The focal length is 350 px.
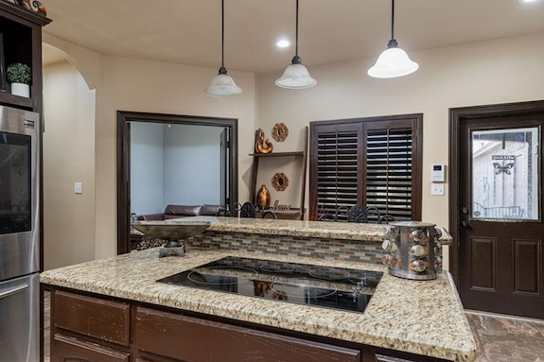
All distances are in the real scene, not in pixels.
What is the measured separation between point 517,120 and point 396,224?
2878 mm

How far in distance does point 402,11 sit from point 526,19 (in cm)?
112

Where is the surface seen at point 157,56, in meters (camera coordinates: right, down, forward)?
(-1.28, -1.39, 3.86)

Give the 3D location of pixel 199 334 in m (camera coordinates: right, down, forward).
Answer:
(-0.24, 0.50, 1.14)

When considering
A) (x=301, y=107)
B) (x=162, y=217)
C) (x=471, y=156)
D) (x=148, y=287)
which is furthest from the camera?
(x=162, y=217)

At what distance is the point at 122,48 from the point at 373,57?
271cm

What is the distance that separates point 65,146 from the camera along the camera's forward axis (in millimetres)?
4037

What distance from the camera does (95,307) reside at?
4.31 feet

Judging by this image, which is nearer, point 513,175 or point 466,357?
point 466,357

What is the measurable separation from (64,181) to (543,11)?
16.4ft

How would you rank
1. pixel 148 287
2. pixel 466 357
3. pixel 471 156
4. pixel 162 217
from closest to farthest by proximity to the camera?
pixel 466 357 → pixel 148 287 → pixel 471 156 → pixel 162 217

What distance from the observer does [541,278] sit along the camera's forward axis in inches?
132

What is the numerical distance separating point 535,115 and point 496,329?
2.03 metres

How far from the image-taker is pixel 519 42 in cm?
335

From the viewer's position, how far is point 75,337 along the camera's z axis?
1.38 metres

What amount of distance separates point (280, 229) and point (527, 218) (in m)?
2.91

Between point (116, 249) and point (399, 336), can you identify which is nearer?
point (399, 336)

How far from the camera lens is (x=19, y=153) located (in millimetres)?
2239

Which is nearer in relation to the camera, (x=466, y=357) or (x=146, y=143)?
(x=466, y=357)

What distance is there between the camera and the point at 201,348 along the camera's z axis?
1.13 metres

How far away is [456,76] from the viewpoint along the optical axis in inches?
141

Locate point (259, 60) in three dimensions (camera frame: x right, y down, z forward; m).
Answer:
(-0.14, -1.39, 3.98)

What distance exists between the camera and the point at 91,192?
3.80m
